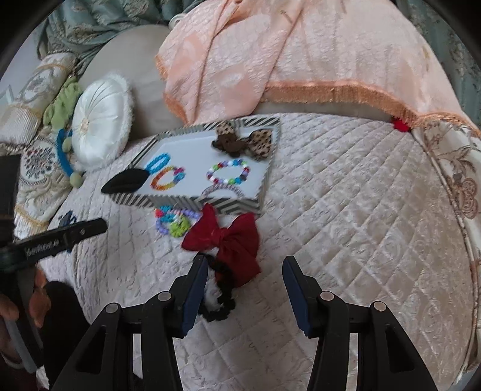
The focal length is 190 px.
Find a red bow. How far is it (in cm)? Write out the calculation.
Pixel: (237, 242)
Edges: (217, 258), (250, 213)
Span in the image = sqrt((250 - 217)^2 + (258 - 213)^2) = 56 px
True span: about 6.0 cm
Depth = focal length * true span / span in the image = 190 * 6.0 / 56 = 20.4 cm
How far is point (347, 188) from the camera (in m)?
0.233
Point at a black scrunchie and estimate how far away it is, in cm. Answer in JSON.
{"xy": [226, 284], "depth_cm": 16.2}
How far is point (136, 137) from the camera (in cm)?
63.0
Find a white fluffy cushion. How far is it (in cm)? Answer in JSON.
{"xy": [102, 115], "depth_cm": 42.7}
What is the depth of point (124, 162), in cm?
48.8
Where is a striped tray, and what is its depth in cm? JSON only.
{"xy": [228, 205], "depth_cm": 22.7}
